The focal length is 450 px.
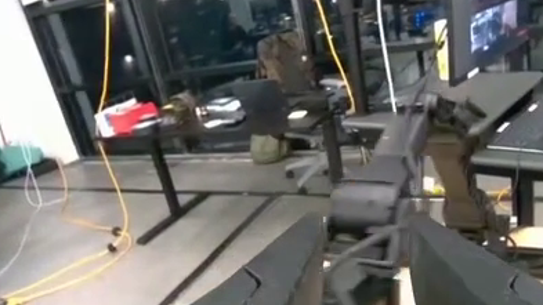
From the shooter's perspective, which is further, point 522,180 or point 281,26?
point 281,26

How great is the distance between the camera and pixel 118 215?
3621 mm

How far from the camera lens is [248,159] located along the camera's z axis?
13.975ft

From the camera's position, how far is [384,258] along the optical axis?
383mm

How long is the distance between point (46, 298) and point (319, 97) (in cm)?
194.6

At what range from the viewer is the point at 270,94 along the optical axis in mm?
2509

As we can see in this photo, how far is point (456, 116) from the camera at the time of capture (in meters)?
0.558

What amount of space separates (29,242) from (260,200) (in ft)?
5.713

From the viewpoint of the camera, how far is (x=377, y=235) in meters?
0.397

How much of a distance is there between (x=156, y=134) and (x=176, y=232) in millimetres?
782

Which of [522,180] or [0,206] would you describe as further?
[0,206]

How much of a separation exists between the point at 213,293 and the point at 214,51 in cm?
411.0

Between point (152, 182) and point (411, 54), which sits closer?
point (411, 54)

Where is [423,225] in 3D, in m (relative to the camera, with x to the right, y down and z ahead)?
(0.033, 0.016, 0.094)

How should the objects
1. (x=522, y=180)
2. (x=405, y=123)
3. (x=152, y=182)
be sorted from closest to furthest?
(x=405, y=123), (x=522, y=180), (x=152, y=182)

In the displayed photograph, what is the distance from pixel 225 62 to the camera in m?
4.034

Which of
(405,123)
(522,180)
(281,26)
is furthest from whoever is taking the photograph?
(281,26)

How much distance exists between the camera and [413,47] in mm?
3301

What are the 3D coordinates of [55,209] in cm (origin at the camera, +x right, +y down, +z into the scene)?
(-182.3, 48.6, 403.9)

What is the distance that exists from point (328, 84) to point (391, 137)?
113.47 inches

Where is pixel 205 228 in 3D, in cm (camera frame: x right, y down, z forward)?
(-44.0, 51.9, 311.8)

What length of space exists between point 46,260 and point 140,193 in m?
0.971

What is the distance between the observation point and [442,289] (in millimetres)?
79
